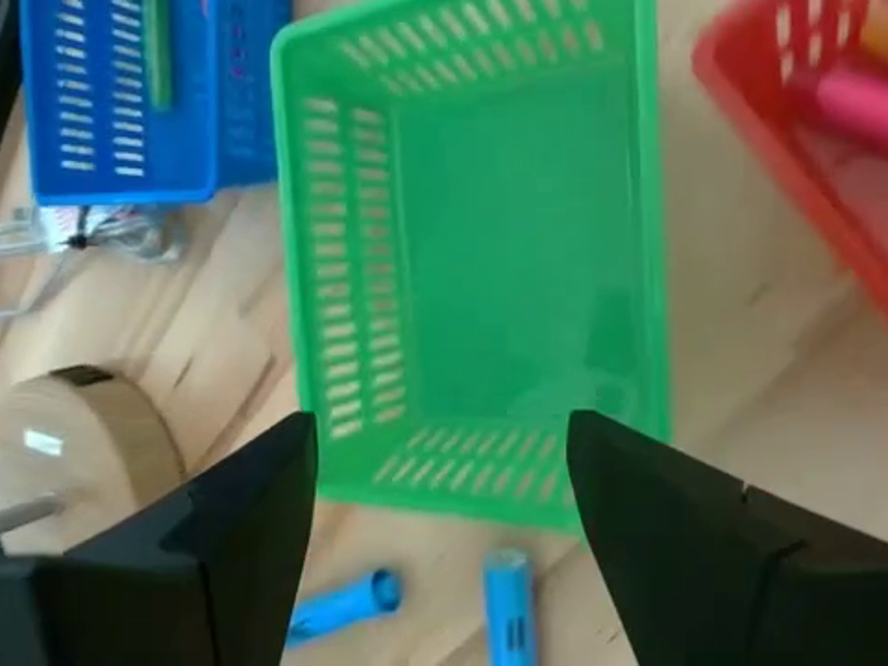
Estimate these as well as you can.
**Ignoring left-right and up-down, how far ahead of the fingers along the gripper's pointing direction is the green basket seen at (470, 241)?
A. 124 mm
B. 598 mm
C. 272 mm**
A. 124 mm

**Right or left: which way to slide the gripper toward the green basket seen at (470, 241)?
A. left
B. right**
B. right

